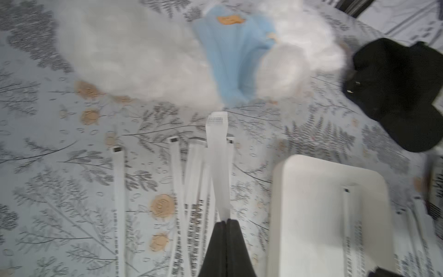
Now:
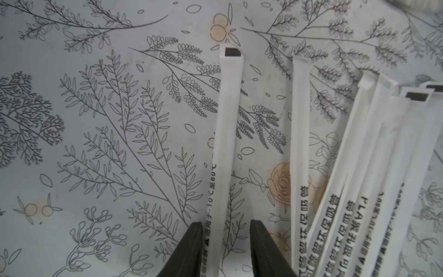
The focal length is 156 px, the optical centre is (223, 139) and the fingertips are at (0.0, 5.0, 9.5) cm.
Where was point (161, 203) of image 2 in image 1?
[88, 240]
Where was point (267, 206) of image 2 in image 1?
[152, 221]
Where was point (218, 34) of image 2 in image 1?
[109, 141]
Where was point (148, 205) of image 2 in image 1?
[80, 244]
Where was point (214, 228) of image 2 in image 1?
[120, 242]
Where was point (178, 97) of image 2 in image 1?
[90, 179]
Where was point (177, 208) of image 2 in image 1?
[98, 240]
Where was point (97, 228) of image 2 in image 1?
[47, 269]
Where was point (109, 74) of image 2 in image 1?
[45, 179]
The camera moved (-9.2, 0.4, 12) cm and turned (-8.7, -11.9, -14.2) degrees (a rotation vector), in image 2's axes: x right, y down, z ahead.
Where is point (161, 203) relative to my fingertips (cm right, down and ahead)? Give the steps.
In image 1: (88, 240)
Lens distortion: small
Corrected for the turn = (88, 240) rotated by (8.7, 11.9, 14.2) degrees = (129, 173)
Disparity in x = 129 - 161 = -32 px
Pixels from centre = 129 - 223 = -94 px
Depth = (focal length * move right - pixels from centre * move ahead) / disparity = (156 * (-9.2) - (-94) * 12) / (-32) = (-1435.2 - (-1128)) / (-32) = -307.2 / (-32) = 9.6 cm
Right of the camera: about -3.9 cm
Down from the camera: about 3.7 cm
Offset = (right, down, depth) - fingertips = (-3.9, 3.7, 9.6) - (0.0, 5.0, 9.5) = (-3.9, -1.3, 0.1) cm
Between the fingers? maybe
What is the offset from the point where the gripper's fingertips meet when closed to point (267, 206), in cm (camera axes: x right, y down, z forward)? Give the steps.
In image 1: (152, 221)
Lens distortion: small
Corrected for the turn = (152, 221) rotated by (8.7, 11.9, 14.2) degrees = (178, 175)
Disparity in x = 178 - 267 = -89 px
Pixels from centre = 178 - 223 = -45 px
Depth = (focal length * move right - pixels from centre * move ahead) / disparity = (156 * (-9.2) - (-45) * 12) / (-89) = (-1435.2 - (-540)) / (-89) = -895.2 / (-89) = 10.1 cm
Right of the camera: about 2.8 cm
Down from the camera: about 4.1 cm
Offset = (right, down, depth) - fingertips = (2.8, 4.1, 10.1) - (0.0, 5.0, 9.5) = (2.8, -0.9, 0.6) cm
Between the fingers? maybe
